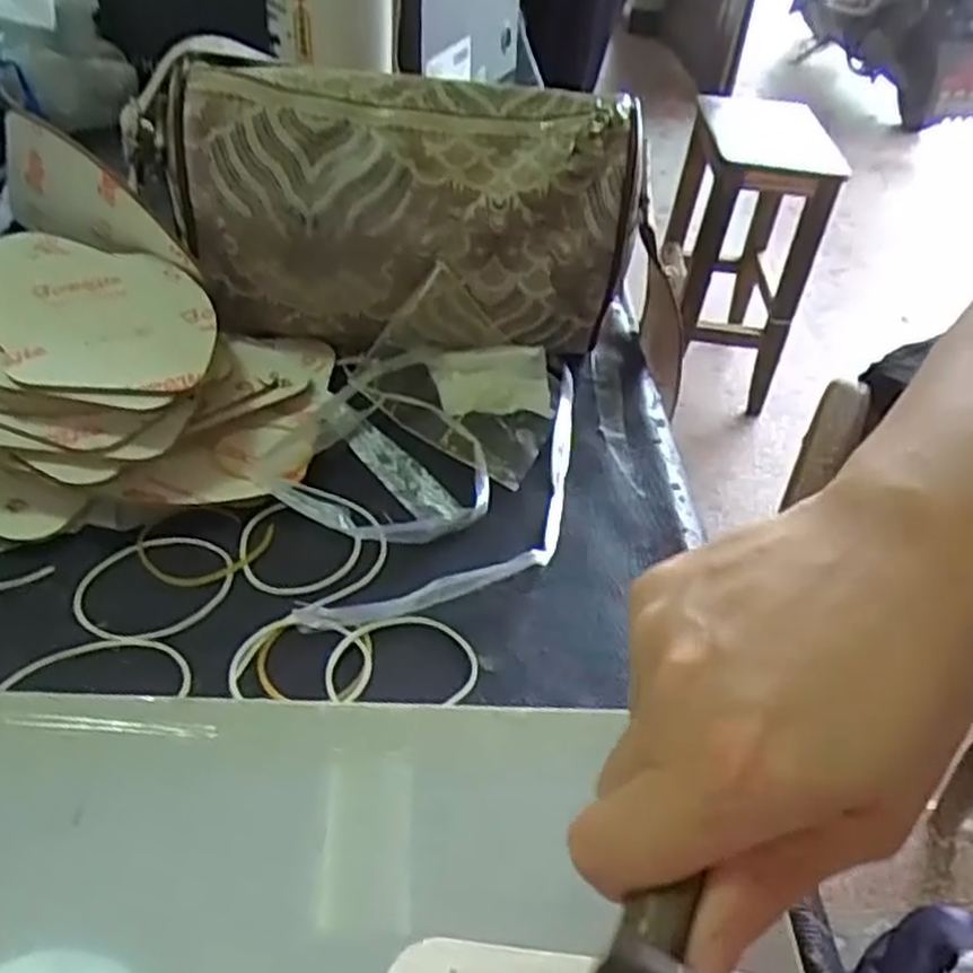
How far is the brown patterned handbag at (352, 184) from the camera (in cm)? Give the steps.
Endpoints: (125, 155), (640, 207)
Real size ≈ 26.8 cm
Apparent size = √((640 - 125)² + (207 - 155)²) = 518 px
Focal length ≈ 890 px
Distance from the camera = focal length · real size / apparent size = 890 · 26.8 / 518 = 46.0 cm
